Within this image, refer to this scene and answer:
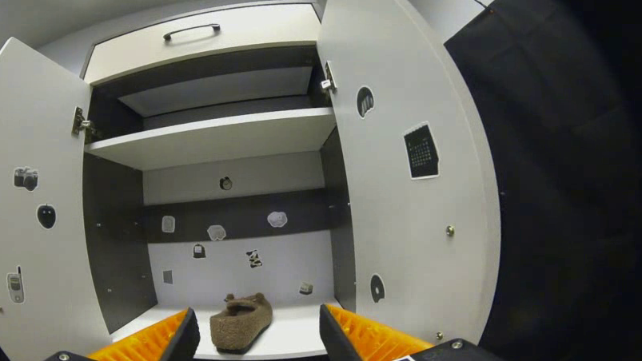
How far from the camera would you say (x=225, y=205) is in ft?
2.058

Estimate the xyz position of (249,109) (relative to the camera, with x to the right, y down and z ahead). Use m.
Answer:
(-0.192, -0.229, 0.672)

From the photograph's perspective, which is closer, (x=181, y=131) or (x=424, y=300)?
(x=424, y=300)

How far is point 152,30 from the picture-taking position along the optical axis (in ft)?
1.279

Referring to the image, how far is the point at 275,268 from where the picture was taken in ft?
2.049

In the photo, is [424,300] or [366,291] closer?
[424,300]

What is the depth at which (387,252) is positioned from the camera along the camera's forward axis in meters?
0.271

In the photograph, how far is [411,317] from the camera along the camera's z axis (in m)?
0.203

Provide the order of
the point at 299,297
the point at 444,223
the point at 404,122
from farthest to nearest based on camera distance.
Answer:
the point at 299,297 > the point at 404,122 > the point at 444,223

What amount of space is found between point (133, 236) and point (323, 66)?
61.8 centimetres

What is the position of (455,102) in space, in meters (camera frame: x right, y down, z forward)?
(0.092, -0.057, 0.145)

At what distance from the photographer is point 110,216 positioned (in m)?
0.400

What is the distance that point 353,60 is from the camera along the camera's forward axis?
0.291 meters

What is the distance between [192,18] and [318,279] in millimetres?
808

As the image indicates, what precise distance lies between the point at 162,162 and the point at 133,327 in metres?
0.477

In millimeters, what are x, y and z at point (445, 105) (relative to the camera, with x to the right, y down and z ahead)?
(90, -58, 155)

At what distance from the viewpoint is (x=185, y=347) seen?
0.092 metres

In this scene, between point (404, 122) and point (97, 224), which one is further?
point (97, 224)

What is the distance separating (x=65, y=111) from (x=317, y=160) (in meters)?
0.619

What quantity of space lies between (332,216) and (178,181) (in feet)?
1.391

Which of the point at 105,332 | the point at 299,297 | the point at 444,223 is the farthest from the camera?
the point at 299,297

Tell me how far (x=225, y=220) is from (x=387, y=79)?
55.5cm

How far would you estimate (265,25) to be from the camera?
430 mm
